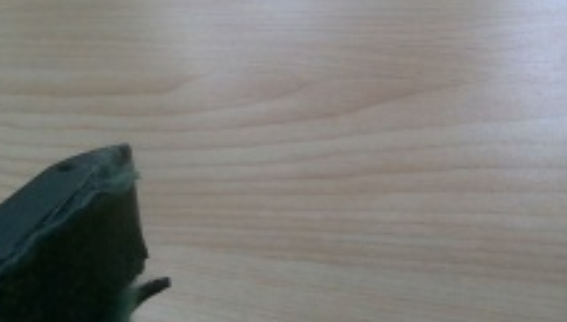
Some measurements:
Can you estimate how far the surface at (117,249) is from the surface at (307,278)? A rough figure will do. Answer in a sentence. Taking depth into account, the surface at (307,278) and the surface at (117,249) are 8 cm apart.
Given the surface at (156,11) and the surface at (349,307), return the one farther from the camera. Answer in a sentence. Given the surface at (156,11) and the surface at (349,307), the farther one from the lens is the surface at (156,11).
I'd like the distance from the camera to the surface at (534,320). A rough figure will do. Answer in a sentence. The estimated depth of the surface at (534,320) from the camera is 13 cm.
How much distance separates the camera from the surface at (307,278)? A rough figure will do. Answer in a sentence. The surface at (307,278) appears at a camera distance of 16 cm.
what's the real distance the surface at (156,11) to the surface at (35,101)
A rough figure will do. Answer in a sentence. Measured point to point, the surface at (156,11) and the surface at (35,101) are 8 cm apart.
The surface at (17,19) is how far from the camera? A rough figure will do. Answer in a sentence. From where the picture was taken, the surface at (17,19) is about 33 cm away.
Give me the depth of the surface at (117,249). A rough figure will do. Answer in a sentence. From the viewpoint of this photo, the surface at (117,249) is 9 cm away.
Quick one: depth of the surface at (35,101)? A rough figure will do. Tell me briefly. The surface at (35,101) is at a depth of 26 cm.
